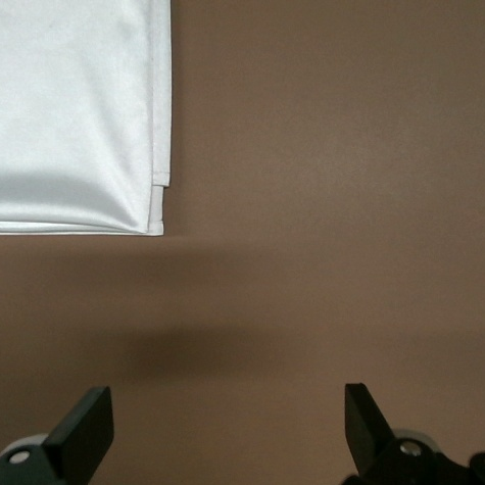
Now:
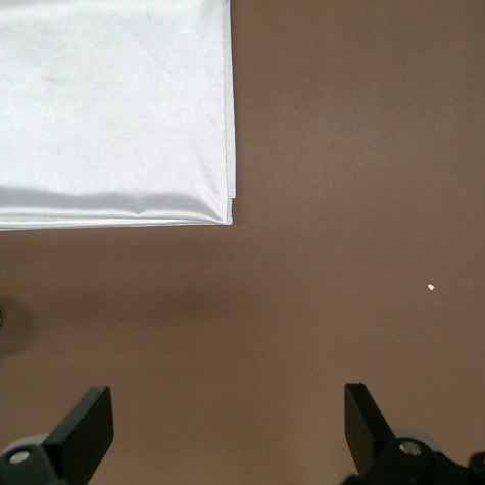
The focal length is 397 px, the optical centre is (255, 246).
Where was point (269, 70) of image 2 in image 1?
out of view
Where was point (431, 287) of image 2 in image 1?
out of view
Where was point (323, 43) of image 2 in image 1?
out of view
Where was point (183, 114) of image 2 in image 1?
[72, 23]
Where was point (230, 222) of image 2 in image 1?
[157, 231]
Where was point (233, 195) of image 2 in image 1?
[165, 180]
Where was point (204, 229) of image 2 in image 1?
[106, 240]
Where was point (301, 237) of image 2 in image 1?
[293, 263]
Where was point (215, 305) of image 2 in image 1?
[129, 388]
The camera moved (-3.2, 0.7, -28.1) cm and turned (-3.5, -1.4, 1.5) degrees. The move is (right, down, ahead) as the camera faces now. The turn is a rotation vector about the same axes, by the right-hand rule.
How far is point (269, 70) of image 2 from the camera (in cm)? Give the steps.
In image 1: out of view, so can't triangulate
Estimated depth ≈ 56.4 cm
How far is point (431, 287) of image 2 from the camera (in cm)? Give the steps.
In image 1: out of view, so can't triangulate
Estimated depth ≈ 60.4 cm
